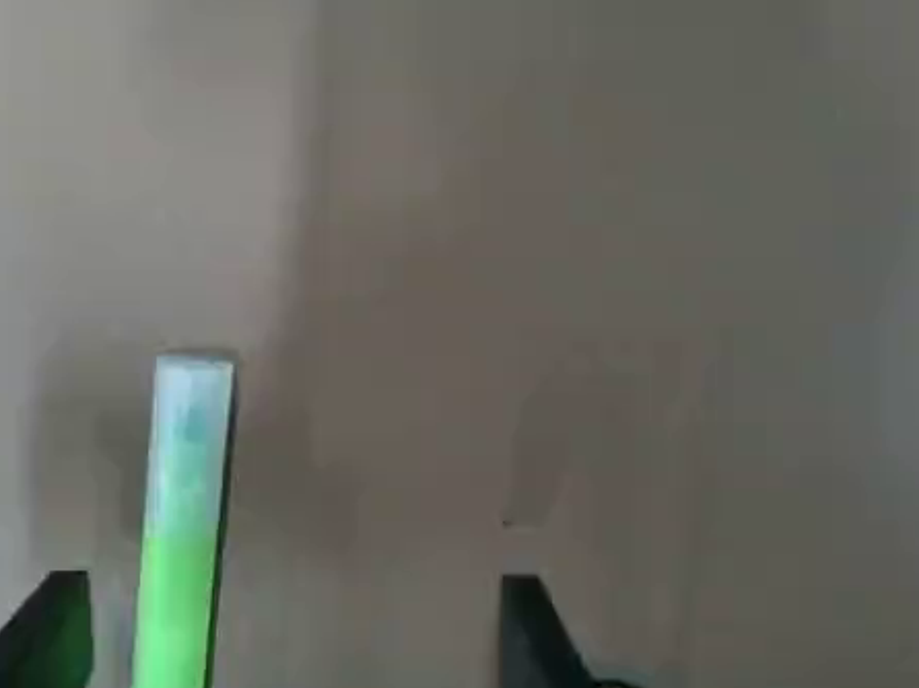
What left-right shift would put the TCP in line with the green stick, in cm? Reply in plain English.
Answer:
In the left-right direction, the green stick is displaced from the claw by 2.4 cm left.
In the wrist cam view, is the green stick up or down from where the gripper points, and by how much, in cm? Reply in plain English.
Answer:
In the wrist view, the vertical jog that puts the tool tip in line with the green stick is 0.2 cm up.
At what distance from the camera does the green stick appear, in cm? Reply in plain English.
Answer:
The camera sees the green stick at a depth of 15.6 cm.
